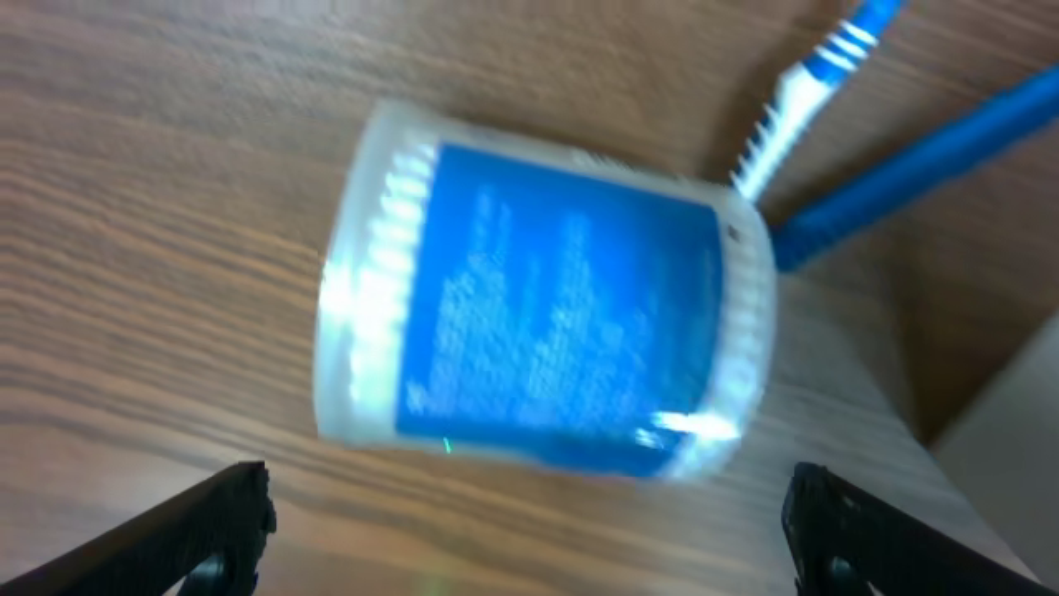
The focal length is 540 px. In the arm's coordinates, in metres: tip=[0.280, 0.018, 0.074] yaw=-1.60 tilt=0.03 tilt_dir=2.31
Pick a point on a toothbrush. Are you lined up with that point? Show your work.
Toothbrush: at (811, 81)
Where the gripper would land: (536, 275)
Gap right in the picture ≈ 0.069 m
Gap up in the picture ≈ 0.061 m
Picture right, in the arm's axes = (cos(yaw), sin(yaw)) = (cos(-1.60), sin(-1.60)) = (-0.029, -1.000)
Picture up, in the arm's axes = (-sin(yaw), cos(yaw)) = (1.000, -0.029)
Move = gap right * picture right + gap up * picture up = 0.069 * (-0.029, -1.000) + 0.061 * (1.000, -0.029) = (0.059, -0.071) m
New position = tip + move = (0.280, 0.018) + (0.059, -0.071) = (0.339, -0.053) m
Distance to move = sqrt(0.059^2 + (-0.071)^2) = 0.092 m
Lined up (within 0.02 m)? 0.092 >= 0.02, so no
